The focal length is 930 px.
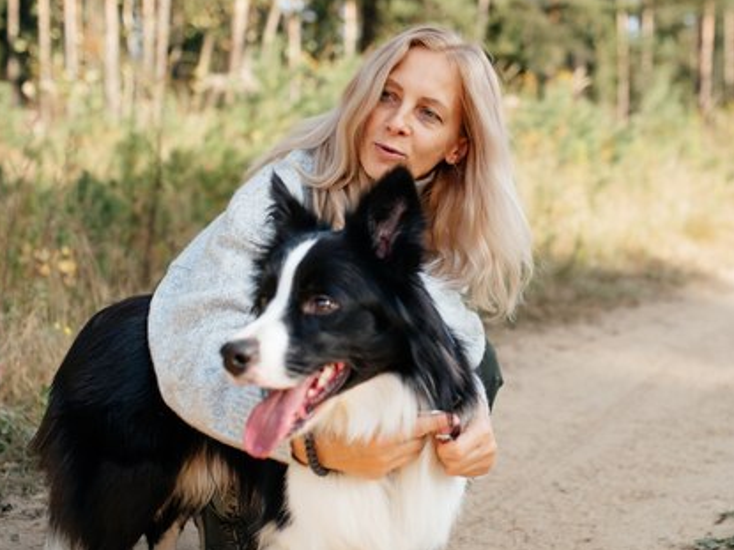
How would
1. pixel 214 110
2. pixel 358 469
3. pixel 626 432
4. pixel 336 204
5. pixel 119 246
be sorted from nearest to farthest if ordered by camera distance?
1. pixel 358 469
2. pixel 336 204
3. pixel 626 432
4. pixel 119 246
5. pixel 214 110

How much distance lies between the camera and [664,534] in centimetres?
356

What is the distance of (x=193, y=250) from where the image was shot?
281 centimetres

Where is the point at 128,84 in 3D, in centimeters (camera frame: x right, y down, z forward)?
(-191, -154, 759)

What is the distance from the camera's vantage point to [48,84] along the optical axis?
7762 millimetres

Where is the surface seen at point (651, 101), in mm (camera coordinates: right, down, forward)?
(3961, -2411, 12752)

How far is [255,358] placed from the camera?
83.1 inches

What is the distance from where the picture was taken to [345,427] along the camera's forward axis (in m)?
2.42

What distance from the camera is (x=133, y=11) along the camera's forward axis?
22306mm

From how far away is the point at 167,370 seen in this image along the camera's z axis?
2484 mm

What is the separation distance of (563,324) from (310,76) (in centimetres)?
337

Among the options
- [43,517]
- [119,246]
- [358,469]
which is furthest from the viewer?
[119,246]

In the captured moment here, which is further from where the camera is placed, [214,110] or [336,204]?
[214,110]

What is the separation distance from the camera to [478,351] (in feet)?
9.15

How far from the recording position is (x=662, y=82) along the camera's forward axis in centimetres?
1289

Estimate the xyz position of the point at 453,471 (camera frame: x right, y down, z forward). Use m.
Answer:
(0.24, 0.54, 2.57)

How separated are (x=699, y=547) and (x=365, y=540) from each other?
1.54 m

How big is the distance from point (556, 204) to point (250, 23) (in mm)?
19567

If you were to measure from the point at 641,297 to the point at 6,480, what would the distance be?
552 centimetres

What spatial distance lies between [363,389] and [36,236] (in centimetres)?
355

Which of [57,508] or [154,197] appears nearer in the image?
[57,508]

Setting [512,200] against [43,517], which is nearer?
[512,200]

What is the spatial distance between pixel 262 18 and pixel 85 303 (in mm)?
32114
